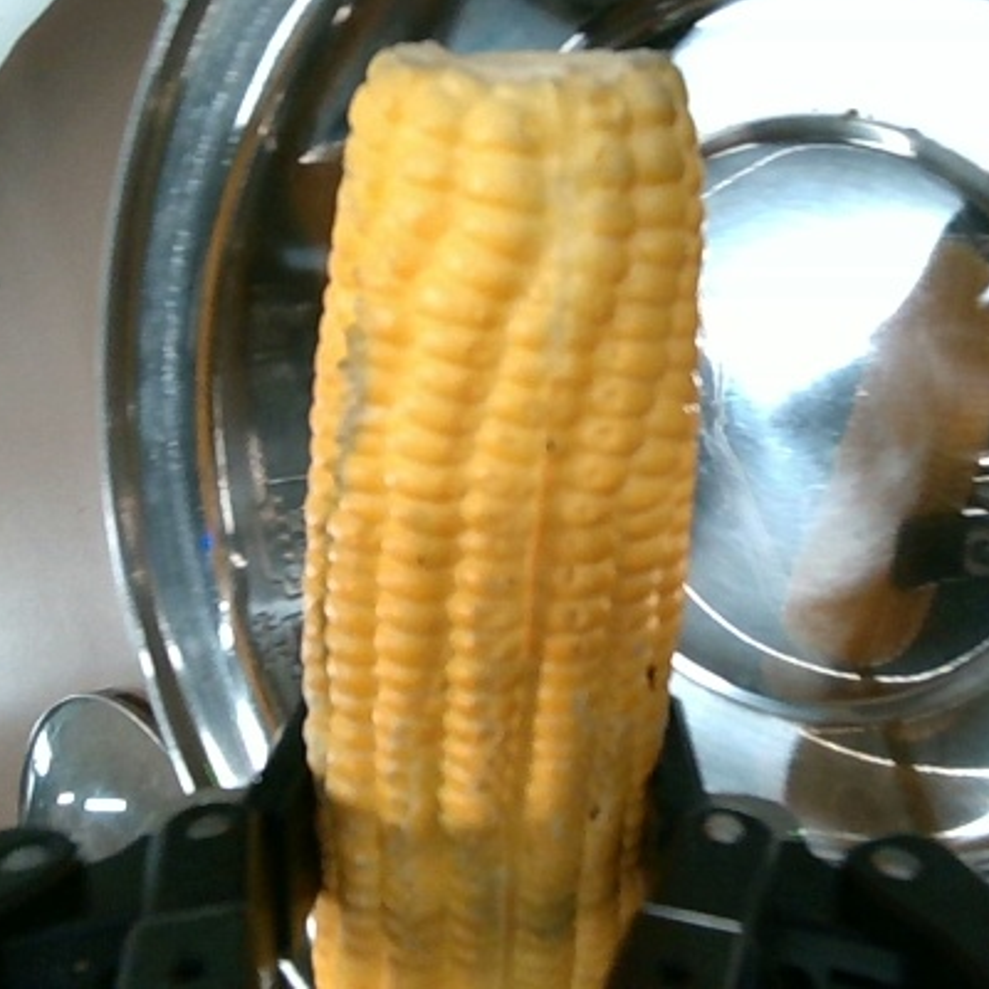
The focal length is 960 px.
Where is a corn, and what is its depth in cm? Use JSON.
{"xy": [500, 480], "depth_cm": 11.2}
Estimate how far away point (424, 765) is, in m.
0.119
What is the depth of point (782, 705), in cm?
24.5
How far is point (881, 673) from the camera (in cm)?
22.9
